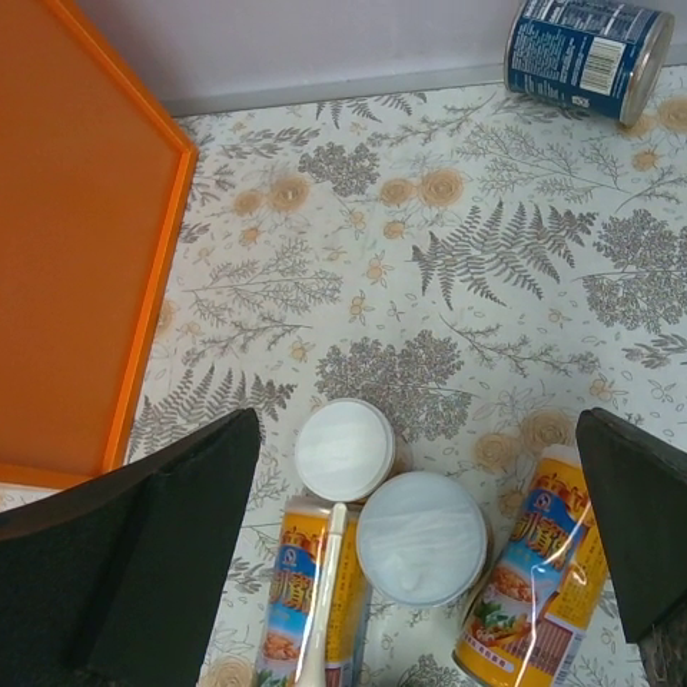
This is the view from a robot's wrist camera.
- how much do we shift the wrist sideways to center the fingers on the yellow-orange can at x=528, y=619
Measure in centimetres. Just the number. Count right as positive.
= 6
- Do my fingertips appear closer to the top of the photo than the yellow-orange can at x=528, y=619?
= yes
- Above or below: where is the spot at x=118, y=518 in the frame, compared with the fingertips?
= below
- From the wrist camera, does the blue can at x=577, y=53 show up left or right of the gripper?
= right
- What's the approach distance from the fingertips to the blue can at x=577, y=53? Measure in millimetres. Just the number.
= 374
